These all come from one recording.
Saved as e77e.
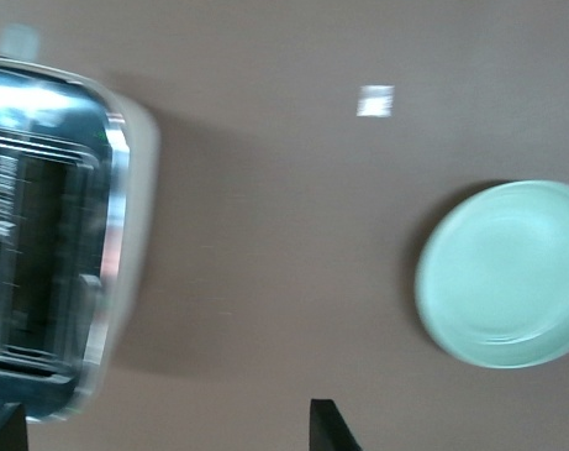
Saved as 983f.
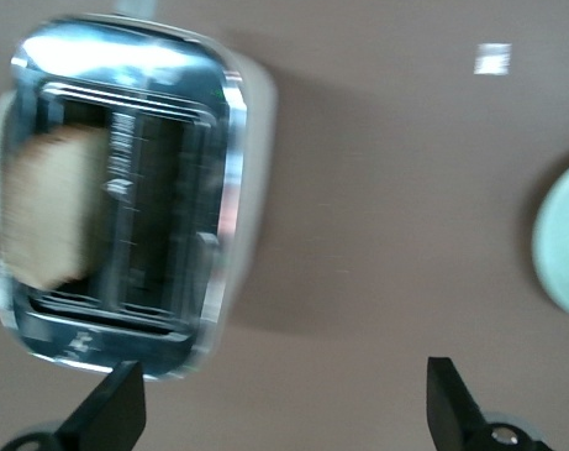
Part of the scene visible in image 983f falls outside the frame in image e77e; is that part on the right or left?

Left.

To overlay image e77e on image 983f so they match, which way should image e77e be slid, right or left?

Right.

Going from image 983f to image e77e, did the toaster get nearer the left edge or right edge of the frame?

Left edge.

